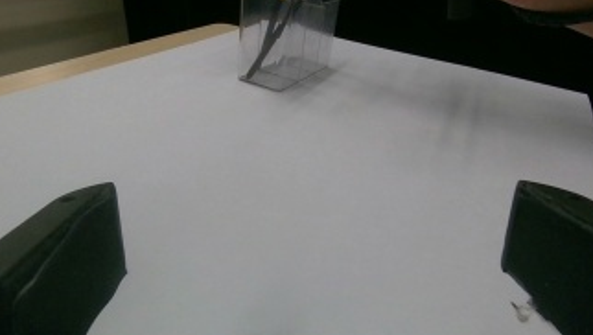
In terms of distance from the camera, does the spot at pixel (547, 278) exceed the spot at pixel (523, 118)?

No.

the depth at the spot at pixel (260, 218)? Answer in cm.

25.4

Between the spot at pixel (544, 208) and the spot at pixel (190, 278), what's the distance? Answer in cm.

16.8

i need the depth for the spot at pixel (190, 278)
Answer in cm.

20.5

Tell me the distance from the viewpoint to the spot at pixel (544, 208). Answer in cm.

8.5

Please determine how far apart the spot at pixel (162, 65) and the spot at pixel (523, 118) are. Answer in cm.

41.6

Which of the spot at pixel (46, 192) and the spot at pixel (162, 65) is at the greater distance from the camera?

spot at pixel (162, 65)

